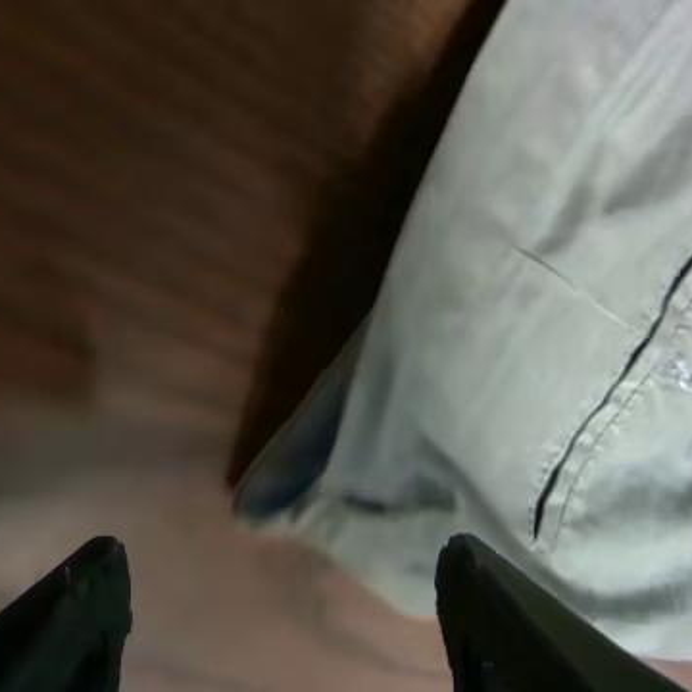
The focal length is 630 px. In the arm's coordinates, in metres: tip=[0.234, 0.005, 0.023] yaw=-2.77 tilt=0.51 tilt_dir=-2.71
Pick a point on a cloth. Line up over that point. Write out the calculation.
Cloth: pixel (619, 406)
Where the gripper would land: (189, 449)
Error right in the picture ~ 0.138 m
Error up in the picture ~ -0.026 m (measured parallel to the ground, though from here the point appears above the landing spot)
Picture right, in the arm's axes = (cos(yaw), sin(yaw)) = (cos(-2.77), sin(-2.77)) = (-0.932, -0.363)
Picture up, in the arm's axes = (-sin(yaw), cos(yaw)) = (0.363, -0.932)
Move = error right * picture right + error up * picture up = 0.138 * (-0.932, -0.363) + (-0.026) * (0.363, -0.932) = (-0.138, -0.026) m
Target = tip + move = (0.234, 0.005) + (-0.138, -0.026) = (0.096, -0.021) m
Length of the move = sqrt((-0.138)**2 + (-0.026)**2) = 0.140 m
Lined up already (within 0.02 m)? 0.140 >= 0.02, so no
